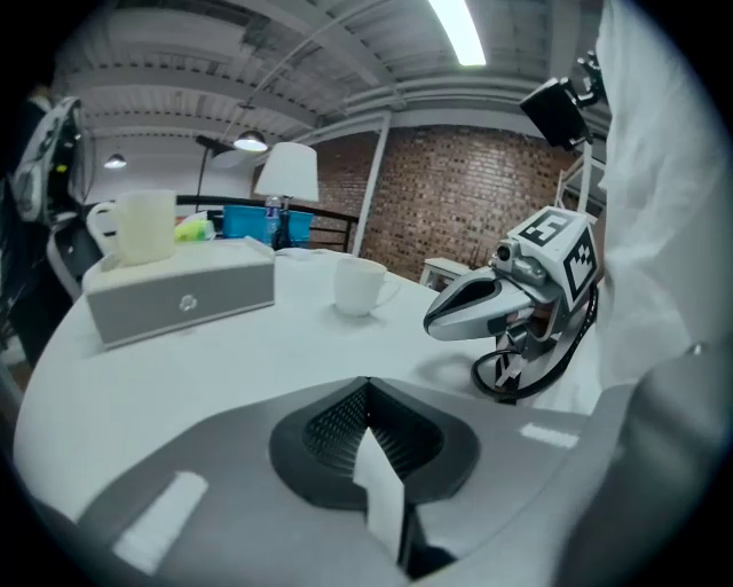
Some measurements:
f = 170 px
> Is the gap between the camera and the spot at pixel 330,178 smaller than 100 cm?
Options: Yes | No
No
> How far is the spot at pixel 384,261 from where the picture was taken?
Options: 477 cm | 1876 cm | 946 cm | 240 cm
240 cm
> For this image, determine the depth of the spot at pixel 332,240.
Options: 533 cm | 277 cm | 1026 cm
277 cm
